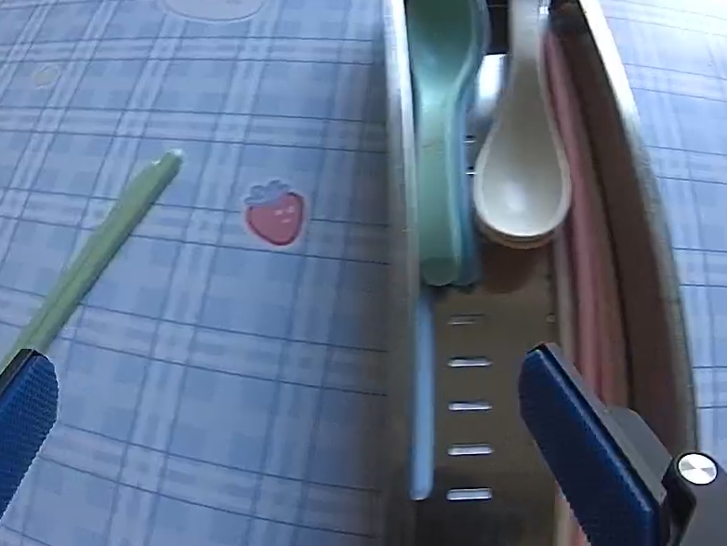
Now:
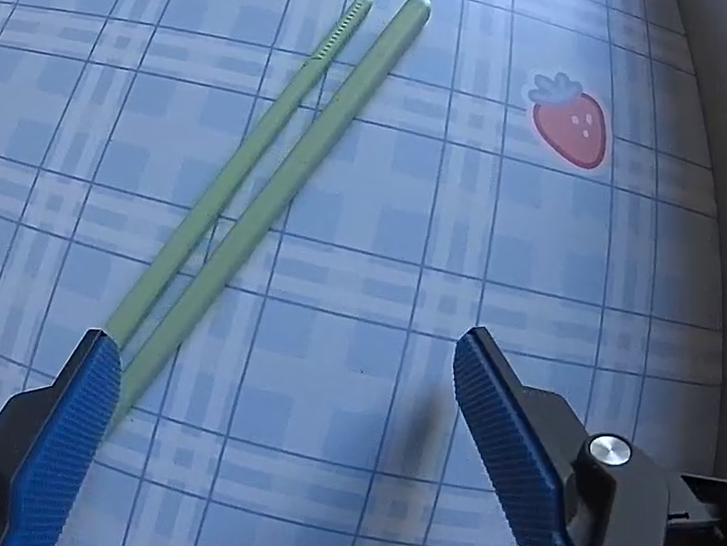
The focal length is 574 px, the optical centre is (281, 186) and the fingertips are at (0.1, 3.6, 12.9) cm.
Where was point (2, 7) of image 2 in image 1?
out of view
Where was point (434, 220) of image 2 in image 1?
[169, 291]
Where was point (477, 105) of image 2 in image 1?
[207, 214]
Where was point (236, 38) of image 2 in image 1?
[72, 193]
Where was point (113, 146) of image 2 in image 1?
[6, 263]
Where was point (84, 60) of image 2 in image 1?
out of view
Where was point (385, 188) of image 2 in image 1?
[142, 274]
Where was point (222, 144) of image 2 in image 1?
[59, 258]
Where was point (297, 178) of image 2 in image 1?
[91, 274]
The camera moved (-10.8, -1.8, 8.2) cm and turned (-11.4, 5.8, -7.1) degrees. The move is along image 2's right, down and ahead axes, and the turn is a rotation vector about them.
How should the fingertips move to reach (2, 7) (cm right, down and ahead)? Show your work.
Match in image 1: out of view, so can't triangulate
Depth ≈ 16.5 cm
Right of the camera ≈ -9.1 cm
Down from the camera ≈ -5.8 cm
Offset = (right, down, depth) − fingertips = (-9.1, -5.8, 16.5) − (0.1, 3.6, 12.9) = (-9.2, -9.4, 3.6) cm
Would closing now pinch that exact spot? no
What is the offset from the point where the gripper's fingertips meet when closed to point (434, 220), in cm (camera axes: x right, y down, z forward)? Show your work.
Match in image 1: (169, 291)
Lens distortion: small
Corrected for the turn = (169, 291) rotated by (11.4, -5.8, 7.1) degrees = (104, 159)
Shift in x = 104 − 434 = -330 px
Pixels from centre = 104 − 281 = -177 px
Depth = (focal length × move right − pixels from centre × move ahead) / shift = (574 × (-10.8) − (-177) × 8.2) / (-330) = (-6199.2 − (-1451.4)) / (-330) = -4747.8 / (-330) = 14.4 cm
Right of the camera = (x − centre x) × depth / focal length = (434 − 281) × 14.4 / 574 = 3.8 cm
Down from the camera = (y − centre y) × depth / focal length = (220 − 186) × 14.4 / 574 = 0.9 cm
Offset = (right, down, depth) − fingertips = (3.8, 0.9, 14.4) − (0.1, 3.6, 12.9) = (3.7, -2.7, 1.5) cm
Would closing now pinch that exact spot? no
